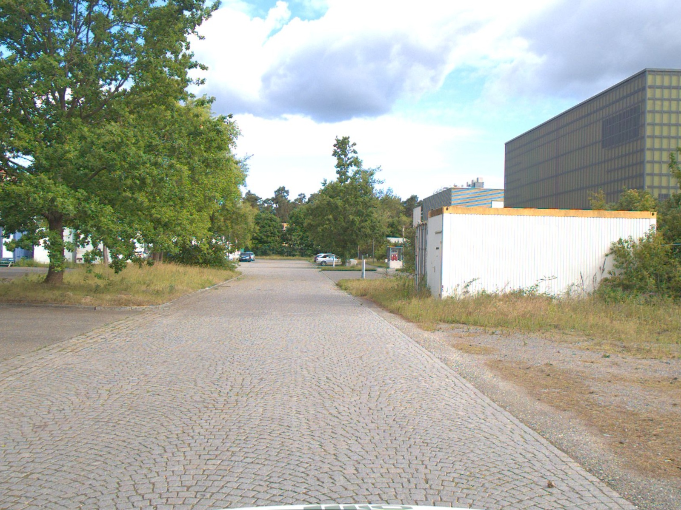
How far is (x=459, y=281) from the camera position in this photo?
19.4 m

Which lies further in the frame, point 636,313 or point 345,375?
point 636,313

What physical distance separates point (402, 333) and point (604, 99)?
30.2 metres

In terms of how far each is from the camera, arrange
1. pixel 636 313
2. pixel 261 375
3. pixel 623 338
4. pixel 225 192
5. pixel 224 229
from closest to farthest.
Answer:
1. pixel 261 375
2. pixel 623 338
3. pixel 636 313
4. pixel 225 192
5. pixel 224 229

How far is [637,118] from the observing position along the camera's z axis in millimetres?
35023

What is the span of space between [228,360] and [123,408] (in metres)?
3.12

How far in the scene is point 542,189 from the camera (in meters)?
48.4

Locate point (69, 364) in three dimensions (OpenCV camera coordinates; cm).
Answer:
(-378, 145, 947)

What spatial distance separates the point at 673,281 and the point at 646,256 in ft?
3.29

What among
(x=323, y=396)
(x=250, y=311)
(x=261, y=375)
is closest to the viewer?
(x=323, y=396)

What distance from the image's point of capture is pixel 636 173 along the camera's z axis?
35.1 m

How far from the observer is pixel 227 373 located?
8.83m

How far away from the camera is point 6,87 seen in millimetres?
16943

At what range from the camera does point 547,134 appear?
4742 cm

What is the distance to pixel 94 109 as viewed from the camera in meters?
19.9

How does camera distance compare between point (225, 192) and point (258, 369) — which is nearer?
point (258, 369)

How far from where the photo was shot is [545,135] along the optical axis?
47.7 meters

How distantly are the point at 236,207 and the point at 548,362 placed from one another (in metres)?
37.8

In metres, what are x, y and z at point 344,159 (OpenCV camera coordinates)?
(0.45, -10.09, 75.89)

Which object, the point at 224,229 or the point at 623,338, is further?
the point at 224,229

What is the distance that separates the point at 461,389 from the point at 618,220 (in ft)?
44.1

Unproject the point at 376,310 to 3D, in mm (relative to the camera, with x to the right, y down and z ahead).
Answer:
(1021, 1495, 19413)

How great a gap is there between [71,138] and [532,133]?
39325 mm
